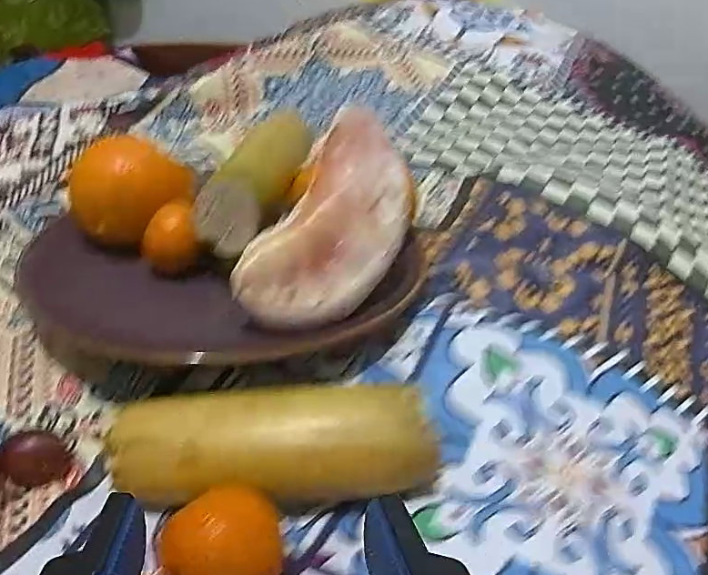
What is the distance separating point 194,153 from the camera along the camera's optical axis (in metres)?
0.36

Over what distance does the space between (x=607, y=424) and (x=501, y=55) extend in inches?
15.55

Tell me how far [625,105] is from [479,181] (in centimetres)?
25.2

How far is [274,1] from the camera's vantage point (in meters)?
1.39

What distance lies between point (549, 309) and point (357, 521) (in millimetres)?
145

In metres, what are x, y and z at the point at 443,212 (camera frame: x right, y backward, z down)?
(0.049, -0.304, -0.041)

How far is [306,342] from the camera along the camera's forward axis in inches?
7.69

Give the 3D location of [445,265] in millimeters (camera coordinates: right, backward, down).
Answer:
(44, -272, -11)

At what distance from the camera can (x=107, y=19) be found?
1.51 metres

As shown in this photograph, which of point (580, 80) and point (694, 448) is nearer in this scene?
point (694, 448)

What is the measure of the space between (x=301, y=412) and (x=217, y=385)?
2.20 inches

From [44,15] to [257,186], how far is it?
58.65 inches

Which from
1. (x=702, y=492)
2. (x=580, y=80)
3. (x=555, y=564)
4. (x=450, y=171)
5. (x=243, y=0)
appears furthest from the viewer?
(x=243, y=0)

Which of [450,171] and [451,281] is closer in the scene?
[451,281]

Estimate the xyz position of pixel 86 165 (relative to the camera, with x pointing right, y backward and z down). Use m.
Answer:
(-0.129, -0.254, -0.065)

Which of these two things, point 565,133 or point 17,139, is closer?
point 17,139

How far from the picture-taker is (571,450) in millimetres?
185

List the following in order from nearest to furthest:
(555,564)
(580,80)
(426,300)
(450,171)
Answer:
1. (555,564)
2. (426,300)
3. (450,171)
4. (580,80)

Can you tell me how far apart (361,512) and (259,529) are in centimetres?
4.3

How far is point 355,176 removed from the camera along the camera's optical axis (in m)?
0.23

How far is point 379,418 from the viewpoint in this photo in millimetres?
165

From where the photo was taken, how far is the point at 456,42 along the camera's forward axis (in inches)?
19.21

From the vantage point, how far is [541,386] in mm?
207
